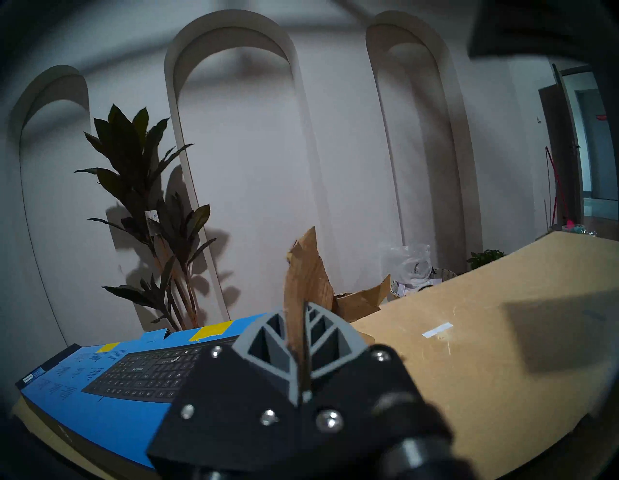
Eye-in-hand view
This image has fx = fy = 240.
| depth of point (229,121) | 145 cm. |
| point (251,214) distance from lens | 156 cm. |
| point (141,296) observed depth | 106 cm. |
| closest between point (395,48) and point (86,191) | Point (86,191). |
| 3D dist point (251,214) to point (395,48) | 174 cm. |
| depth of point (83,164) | 125 cm. |
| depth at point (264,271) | 163 cm. |
